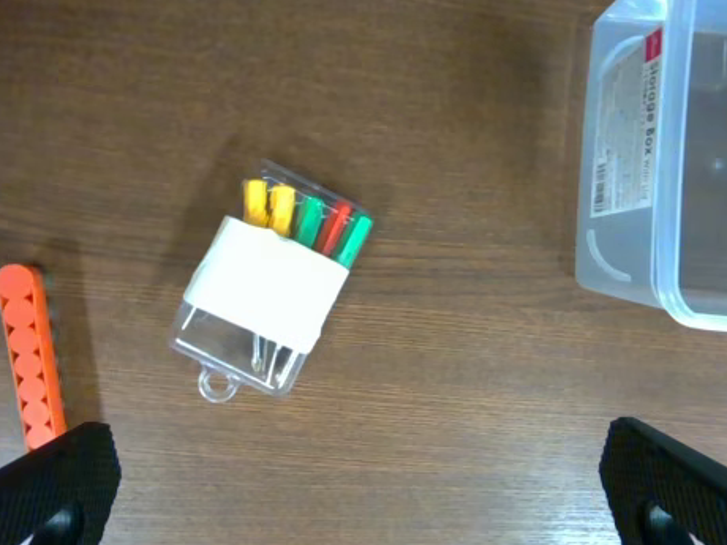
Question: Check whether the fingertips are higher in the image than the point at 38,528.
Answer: Yes.

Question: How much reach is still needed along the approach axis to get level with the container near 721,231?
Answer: The container near 721,231: 21.9 cm.

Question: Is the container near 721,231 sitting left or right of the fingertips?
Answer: Hmm, right.

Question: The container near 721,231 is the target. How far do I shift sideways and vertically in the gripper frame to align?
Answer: Move 21.9 cm right and 4.5 cm down.

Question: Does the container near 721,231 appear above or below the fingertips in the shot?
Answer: The container near 721,231 appears above the fingertips in the shot.

